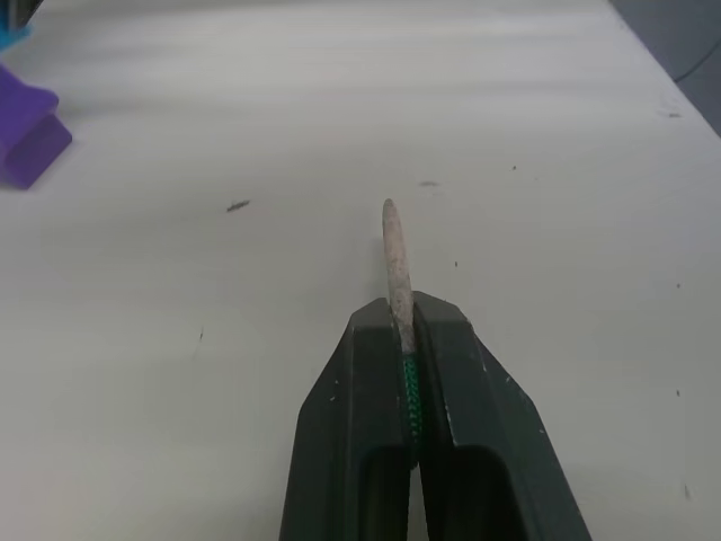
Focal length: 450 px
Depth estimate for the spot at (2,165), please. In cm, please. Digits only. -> 14.7
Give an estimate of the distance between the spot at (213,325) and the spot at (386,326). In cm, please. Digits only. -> 5.6
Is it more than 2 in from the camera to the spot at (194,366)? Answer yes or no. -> Yes
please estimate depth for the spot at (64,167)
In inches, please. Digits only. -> 6.6
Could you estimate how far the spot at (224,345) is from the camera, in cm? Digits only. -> 10.8
